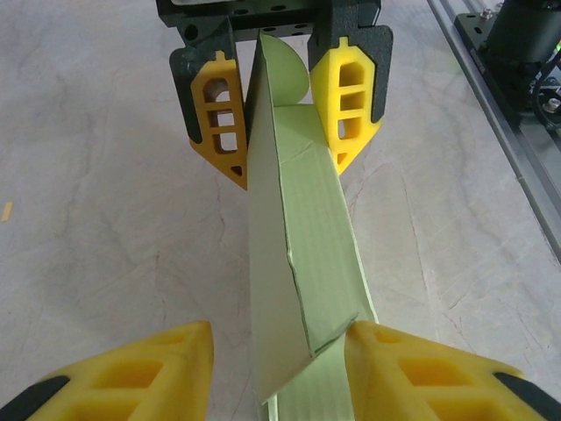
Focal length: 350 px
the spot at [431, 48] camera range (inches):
15.7
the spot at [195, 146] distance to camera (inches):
6.1
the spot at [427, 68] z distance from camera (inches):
14.7
